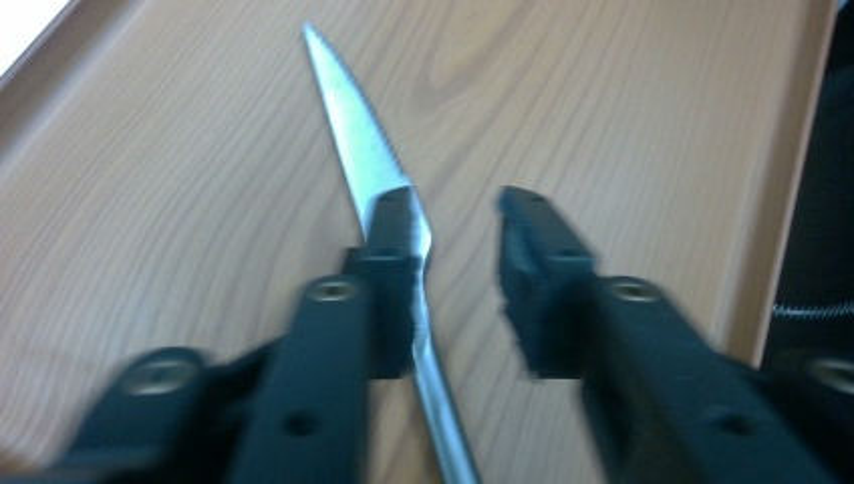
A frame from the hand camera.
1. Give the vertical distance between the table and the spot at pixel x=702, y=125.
0.0 cm
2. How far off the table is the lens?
15.2 cm
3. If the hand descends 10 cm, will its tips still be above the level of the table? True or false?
false
